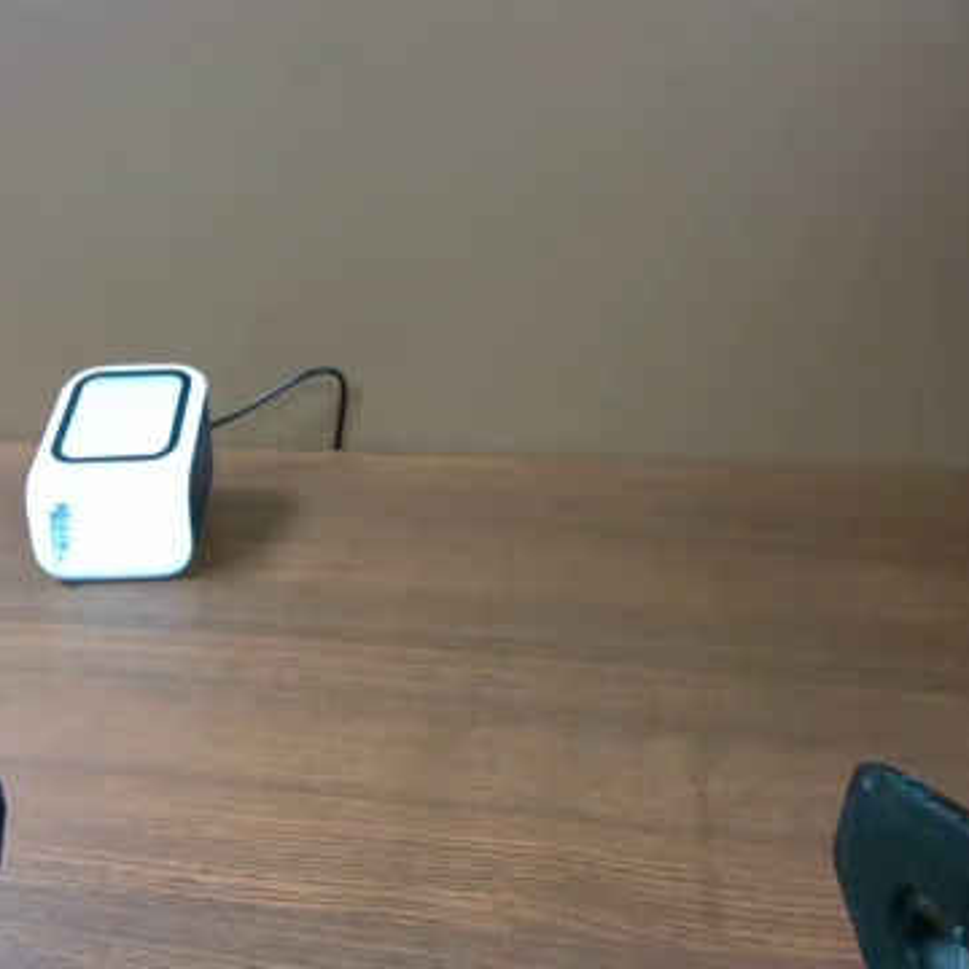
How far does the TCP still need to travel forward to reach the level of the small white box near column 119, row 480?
Still 14.0 in.
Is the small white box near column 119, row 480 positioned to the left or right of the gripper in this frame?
Left, that's it.
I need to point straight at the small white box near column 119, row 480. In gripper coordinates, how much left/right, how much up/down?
Move the gripper 6.5 in to the left and 4.9 in down.
